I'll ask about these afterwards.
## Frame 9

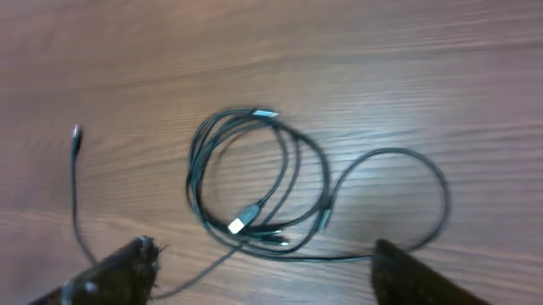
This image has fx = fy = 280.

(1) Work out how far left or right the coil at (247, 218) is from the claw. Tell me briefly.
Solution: Maybe 2.8 centimeters left.
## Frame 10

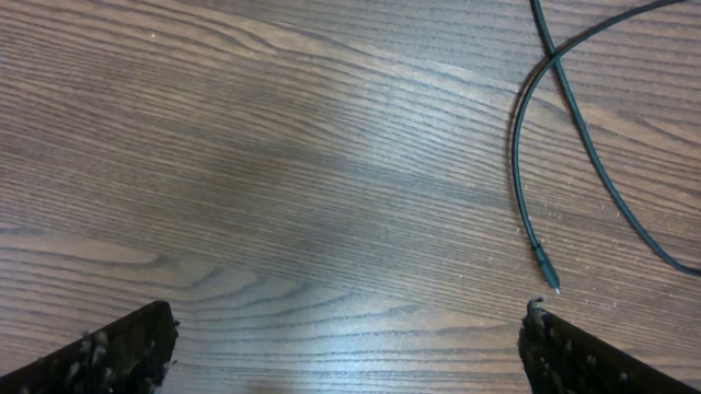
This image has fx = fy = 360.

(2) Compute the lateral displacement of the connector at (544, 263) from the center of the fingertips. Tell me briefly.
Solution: 13.6 centimeters right, roughly.
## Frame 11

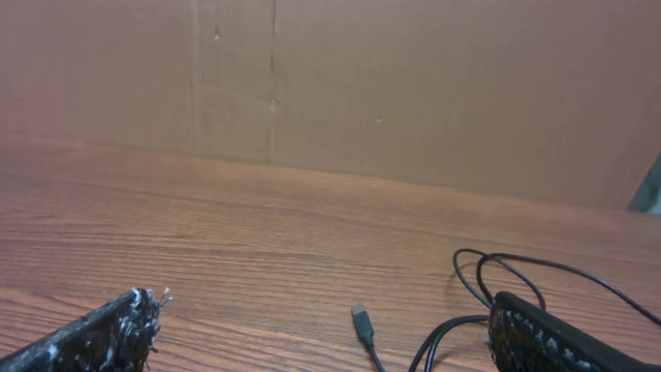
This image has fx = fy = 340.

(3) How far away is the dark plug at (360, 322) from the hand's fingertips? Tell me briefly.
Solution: The dark plug at (360, 322) is 24.1 centimeters away.
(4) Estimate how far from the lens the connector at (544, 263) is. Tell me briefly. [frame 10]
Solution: Around 24.7 centimeters.
